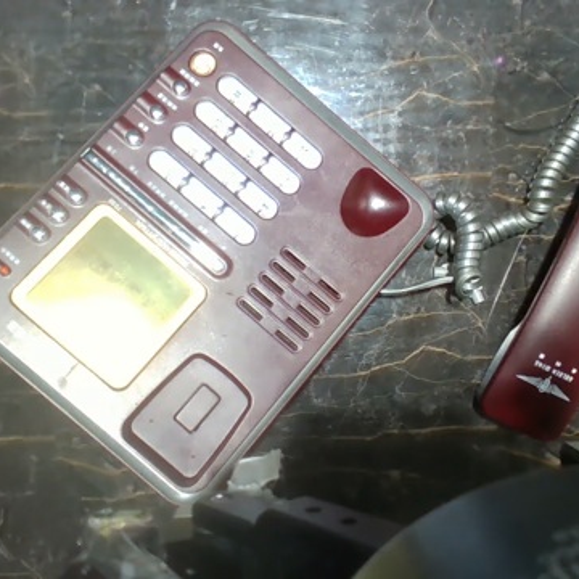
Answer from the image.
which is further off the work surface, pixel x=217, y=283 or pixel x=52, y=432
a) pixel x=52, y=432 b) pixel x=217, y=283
b) pixel x=217, y=283
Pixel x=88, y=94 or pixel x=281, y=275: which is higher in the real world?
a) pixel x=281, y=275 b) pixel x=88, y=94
a) pixel x=281, y=275
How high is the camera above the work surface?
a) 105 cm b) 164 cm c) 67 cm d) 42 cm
d) 42 cm
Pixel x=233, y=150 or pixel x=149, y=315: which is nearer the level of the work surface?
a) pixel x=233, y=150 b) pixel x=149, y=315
a) pixel x=233, y=150
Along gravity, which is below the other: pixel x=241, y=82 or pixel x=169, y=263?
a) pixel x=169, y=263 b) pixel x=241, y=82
b) pixel x=241, y=82
